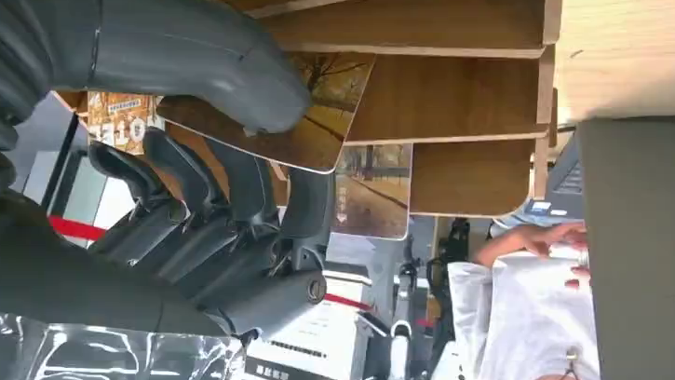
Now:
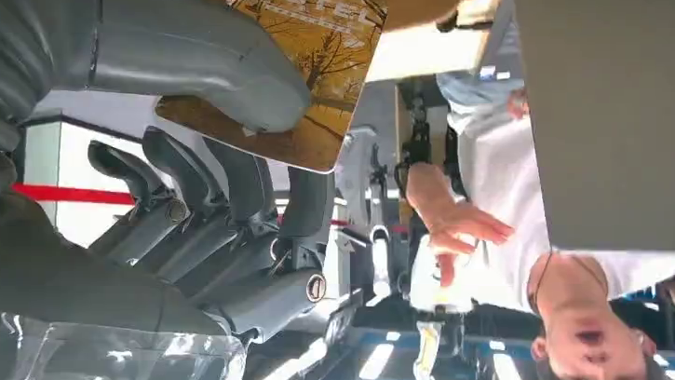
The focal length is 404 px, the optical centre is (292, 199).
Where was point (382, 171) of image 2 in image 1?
[414, 264]
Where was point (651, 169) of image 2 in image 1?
out of view
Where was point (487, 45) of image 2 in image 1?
[547, 180]
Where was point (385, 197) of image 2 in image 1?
[414, 288]
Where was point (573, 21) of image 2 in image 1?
[652, 194]
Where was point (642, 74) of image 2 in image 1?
out of view
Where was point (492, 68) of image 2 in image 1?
[547, 204]
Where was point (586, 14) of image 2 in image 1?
[668, 188]
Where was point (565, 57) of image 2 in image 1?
[641, 234]
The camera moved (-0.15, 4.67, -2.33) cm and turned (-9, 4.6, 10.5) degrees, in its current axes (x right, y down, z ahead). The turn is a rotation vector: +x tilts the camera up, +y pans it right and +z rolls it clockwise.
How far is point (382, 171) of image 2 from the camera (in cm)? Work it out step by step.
Match in image 1: (414, 264)
Lens distortion: small
Corrected for the turn = (414, 264) rotated by (9, -4.6, -10.5) degrees = (382, 180)
Parallax in y = 180 − 171 = 9 px, too small to triangulate
Estimated depth ≈ 218.6 cm
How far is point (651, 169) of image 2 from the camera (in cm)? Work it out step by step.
Match in image 1: out of view, so can't triangulate
Estimated depth ≈ 24.3 cm
